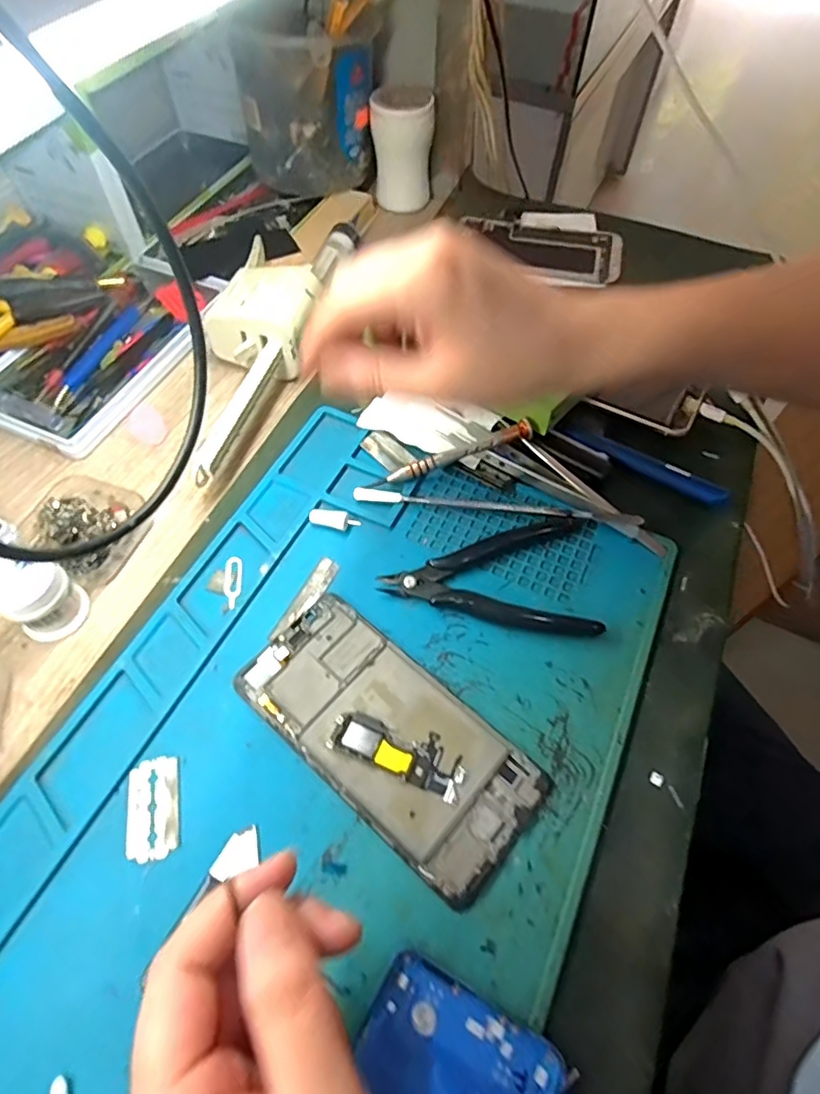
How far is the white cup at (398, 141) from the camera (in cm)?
51.7
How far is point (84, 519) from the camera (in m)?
0.333
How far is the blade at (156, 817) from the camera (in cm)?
26.4
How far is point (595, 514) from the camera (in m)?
0.346
